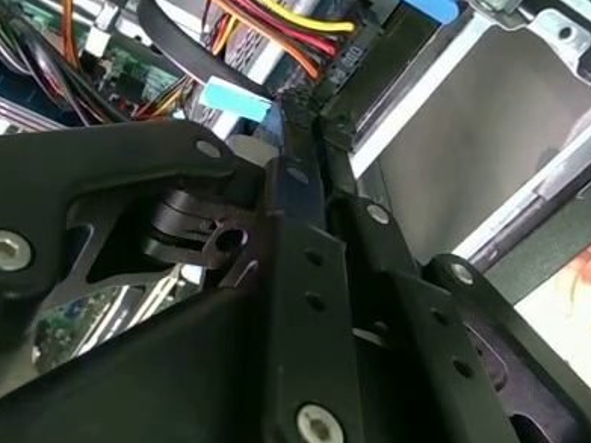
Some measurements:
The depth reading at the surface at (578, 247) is 17.6 centimeters.
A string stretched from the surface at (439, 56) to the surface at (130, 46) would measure 19.3 centimeters.
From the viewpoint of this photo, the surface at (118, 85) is 30.2 centimeters away.
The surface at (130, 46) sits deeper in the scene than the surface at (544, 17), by 15.2 centimeters.
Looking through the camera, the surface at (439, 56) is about 15.6 centimeters away.
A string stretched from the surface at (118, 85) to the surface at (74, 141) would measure 22.6 centimeters.
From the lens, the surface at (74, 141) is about 9.2 centimeters away.
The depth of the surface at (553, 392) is 10.1 centimeters.
